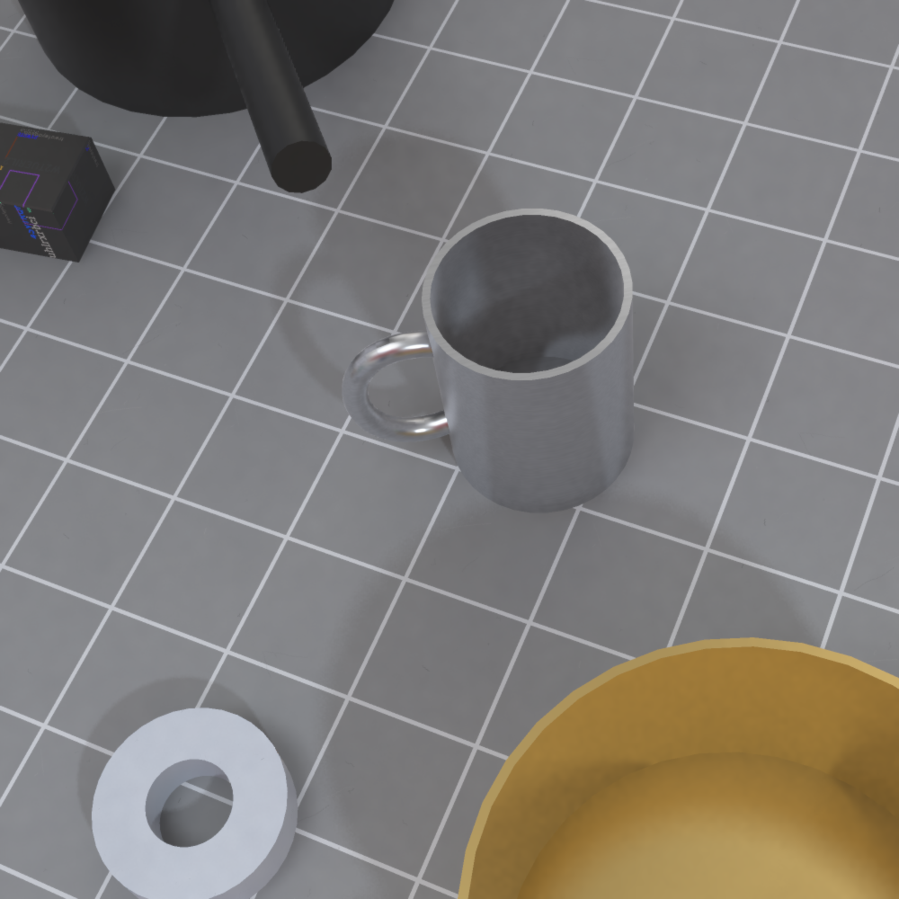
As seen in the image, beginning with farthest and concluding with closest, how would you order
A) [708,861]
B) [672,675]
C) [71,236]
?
[71,236] > [708,861] > [672,675]

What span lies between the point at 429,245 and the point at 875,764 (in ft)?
0.99

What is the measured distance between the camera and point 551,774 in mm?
494

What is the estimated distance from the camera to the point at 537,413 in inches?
21.26

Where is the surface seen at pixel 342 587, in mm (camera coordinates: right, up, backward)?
(-42, -54, -599)

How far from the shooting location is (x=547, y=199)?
685 millimetres

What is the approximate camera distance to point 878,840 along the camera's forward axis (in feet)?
1.72

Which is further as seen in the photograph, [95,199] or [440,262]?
[95,199]

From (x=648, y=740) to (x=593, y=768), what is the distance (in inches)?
0.84

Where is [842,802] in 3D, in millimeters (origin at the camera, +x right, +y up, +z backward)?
(137, -123, -531)

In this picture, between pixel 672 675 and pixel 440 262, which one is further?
pixel 440 262

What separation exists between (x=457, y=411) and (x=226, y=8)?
181 millimetres

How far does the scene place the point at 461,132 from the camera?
0.71m

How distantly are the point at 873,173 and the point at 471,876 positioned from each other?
0.38 metres

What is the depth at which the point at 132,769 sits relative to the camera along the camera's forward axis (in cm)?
55.0

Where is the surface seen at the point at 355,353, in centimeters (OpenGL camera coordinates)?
(-4.0, 4.1, -65.4)

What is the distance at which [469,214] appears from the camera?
26.98 inches

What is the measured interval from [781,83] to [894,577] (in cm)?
25.3

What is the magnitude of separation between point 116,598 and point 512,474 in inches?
6.57

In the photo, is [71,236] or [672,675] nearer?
[672,675]

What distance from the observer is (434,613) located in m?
0.59

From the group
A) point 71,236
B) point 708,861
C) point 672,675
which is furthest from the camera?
point 71,236

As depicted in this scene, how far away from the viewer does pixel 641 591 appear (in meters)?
0.58
